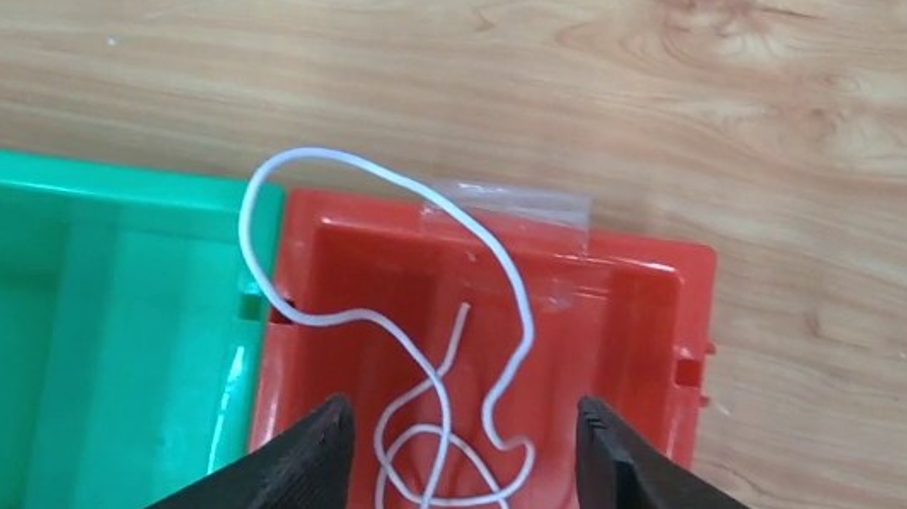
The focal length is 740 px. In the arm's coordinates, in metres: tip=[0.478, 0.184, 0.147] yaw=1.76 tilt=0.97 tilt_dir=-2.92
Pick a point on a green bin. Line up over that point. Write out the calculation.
Green bin: at (2, 373)
Where the gripper would land: (496, 403)
Gap right in the picture ≈ -0.175 m
Gap up in the picture ≈ 0.011 m
Picture right, in the arm's axes = (cos(yaw), sin(yaw)) = (cos(1.76), sin(1.76)) = (-0.188, 0.982)
Picture up, in the arm's axes = (-sin(yaw), cos(yaw)) = (-0.982, -0.188)
Move = gap right · picture right + gap up · picture up = -0.175 · (-0.188, 0.982) + 0.011 · (-0.982, -0.188) = (0.022, -0.174) m
Target = tip + move = (0.478, 0.184) + (0.022, -0.174) = (0.500, 0.010) m
Length of the move = √(0.022² + (-0.174)²) = 0.175 m
Lined up before moving (within 0.02 m)? 0.175 ≥ 0.02, so no
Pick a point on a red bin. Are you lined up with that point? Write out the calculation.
Red bin: at (641, 280)
Where the gripper would land: (496, 403)
Gap right in the picture ≈ 0.045 m
Gap up in the picture ≈ 0.036 m
Picture right, in the arm's axes = (cos(yaw), sin(yaw)) = (cos(1.76), sin(1.76)) = (-0.188, 0.982)
Picture up, in the arm's axes = (-sin(yaw), cos(yaw)) = (-0.982, -0.188)
Move = gap right · picture right + gap up · picture up = 0.045 · (-0.188, 0.982) + 0.036 · (-0.982, -0.188) = (-0.044, 0.037) m
Target = tip + move = (0.478, 0.184) + (-0.044, 0.037) = (0.434, 0.221) m
Length of the move = √((-0.044)² + 0.037²) = 0.057 m
Lined up (within 0.02 m)? 0.057 ≥ 0.02, so no
